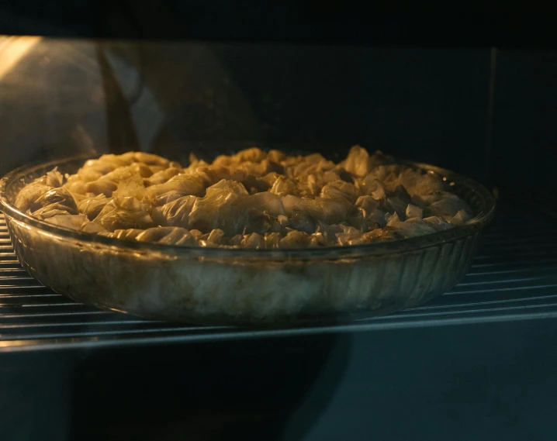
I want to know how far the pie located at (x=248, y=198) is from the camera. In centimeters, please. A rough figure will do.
Around 53 cm.
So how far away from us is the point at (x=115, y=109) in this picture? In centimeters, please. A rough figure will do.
Around 68 cm.
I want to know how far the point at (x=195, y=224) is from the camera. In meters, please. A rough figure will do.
Around 0.52 m.
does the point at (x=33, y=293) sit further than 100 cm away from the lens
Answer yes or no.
No.
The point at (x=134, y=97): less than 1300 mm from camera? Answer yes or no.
Yes.
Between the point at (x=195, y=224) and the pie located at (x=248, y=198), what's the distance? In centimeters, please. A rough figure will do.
Around 4 cm.
